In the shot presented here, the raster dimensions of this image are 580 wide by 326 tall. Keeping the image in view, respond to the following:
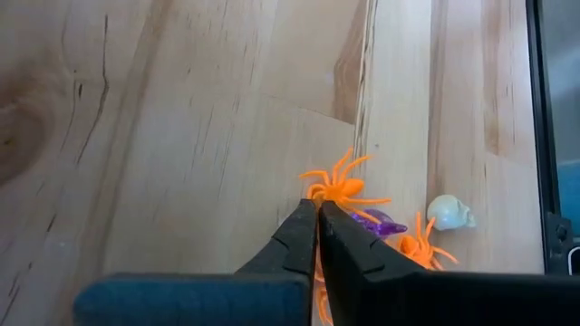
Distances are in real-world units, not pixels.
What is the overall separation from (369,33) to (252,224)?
0.102 meters

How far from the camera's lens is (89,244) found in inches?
3.11

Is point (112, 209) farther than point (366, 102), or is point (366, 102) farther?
point (366, 102)

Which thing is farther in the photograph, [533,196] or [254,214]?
[533,196]

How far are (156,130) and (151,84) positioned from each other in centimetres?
1.5

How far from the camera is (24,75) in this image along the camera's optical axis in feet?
0.258

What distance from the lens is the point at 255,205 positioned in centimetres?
10.0

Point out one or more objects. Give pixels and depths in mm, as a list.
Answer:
- purple trinket [391, 228]: 118 mm
- orange spider [343, 189]: 113 mm

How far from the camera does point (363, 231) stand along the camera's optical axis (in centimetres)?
7.9

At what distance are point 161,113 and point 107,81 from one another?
0.017 metres

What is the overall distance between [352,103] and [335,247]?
7.0 centimetres

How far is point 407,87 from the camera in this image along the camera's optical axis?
142mm

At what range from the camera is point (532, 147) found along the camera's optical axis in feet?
0.594

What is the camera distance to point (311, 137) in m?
0.114

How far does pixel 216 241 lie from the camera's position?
0.093m

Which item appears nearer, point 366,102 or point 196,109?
point 196,109

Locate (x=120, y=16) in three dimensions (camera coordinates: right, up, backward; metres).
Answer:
(-0.054, 0.047, -0.091)

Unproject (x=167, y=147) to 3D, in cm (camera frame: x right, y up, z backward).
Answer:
(-3.9, 0.6, -9.1)
